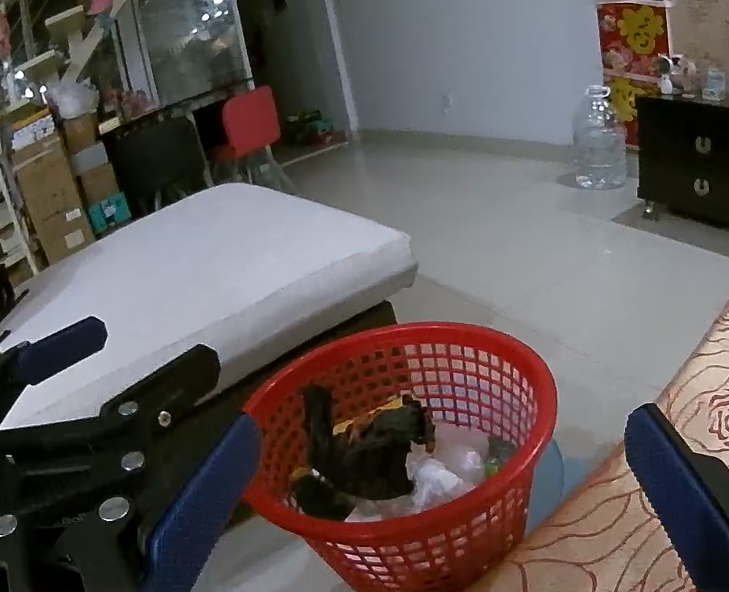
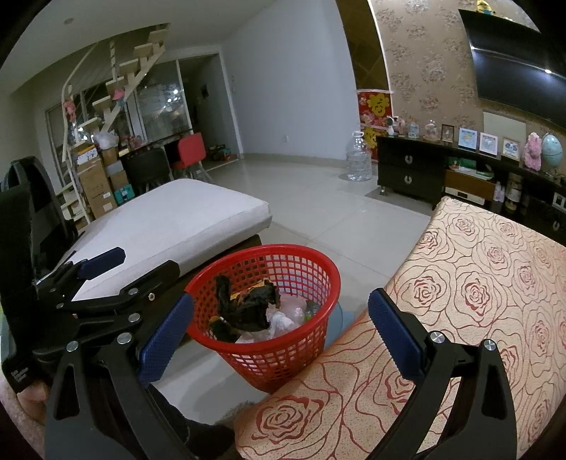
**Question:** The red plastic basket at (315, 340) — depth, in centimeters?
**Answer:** 23 cm

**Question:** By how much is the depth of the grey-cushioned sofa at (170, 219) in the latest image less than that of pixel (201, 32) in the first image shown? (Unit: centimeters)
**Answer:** 236 cm

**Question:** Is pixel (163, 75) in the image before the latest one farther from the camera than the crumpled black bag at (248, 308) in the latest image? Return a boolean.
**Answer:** True

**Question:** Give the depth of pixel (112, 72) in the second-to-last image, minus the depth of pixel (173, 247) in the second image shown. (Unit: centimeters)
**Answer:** 221 cm

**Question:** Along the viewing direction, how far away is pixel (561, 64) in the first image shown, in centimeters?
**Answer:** 182 cm

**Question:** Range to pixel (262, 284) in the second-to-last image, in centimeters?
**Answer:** 58 cm

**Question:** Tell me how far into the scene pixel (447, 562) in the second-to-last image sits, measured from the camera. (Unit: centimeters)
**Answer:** 23 cm

